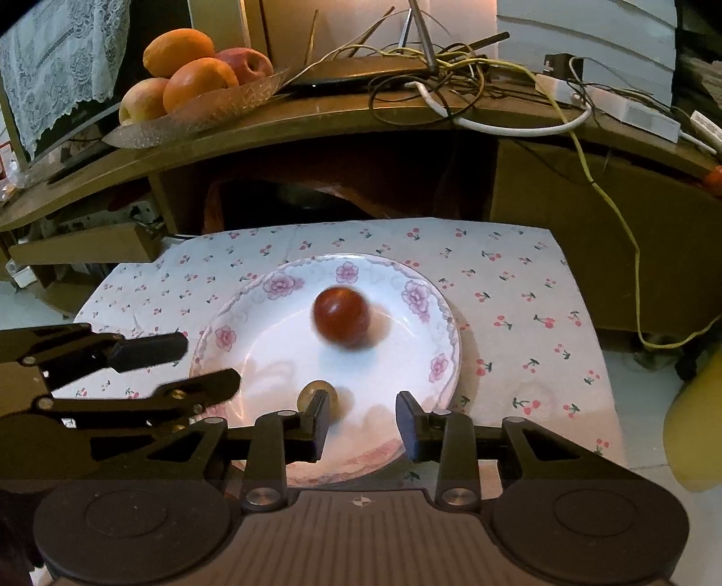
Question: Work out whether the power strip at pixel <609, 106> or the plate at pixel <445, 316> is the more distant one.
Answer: the power strip

